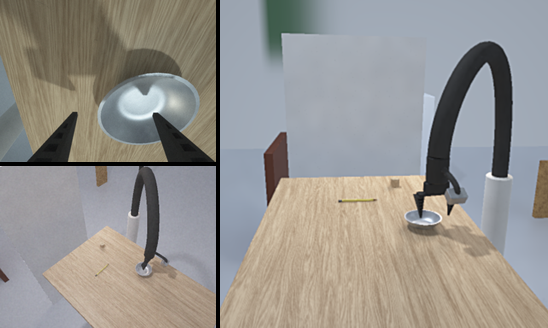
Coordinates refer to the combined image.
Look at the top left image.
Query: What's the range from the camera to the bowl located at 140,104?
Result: 0.124 metres
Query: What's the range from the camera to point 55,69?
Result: 0.106 metres
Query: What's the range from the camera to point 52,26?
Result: 0.087 metres
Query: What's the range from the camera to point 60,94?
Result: 0.121 metres
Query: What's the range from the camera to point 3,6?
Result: 0.080 metres
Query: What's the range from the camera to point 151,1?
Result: 0.080 metres
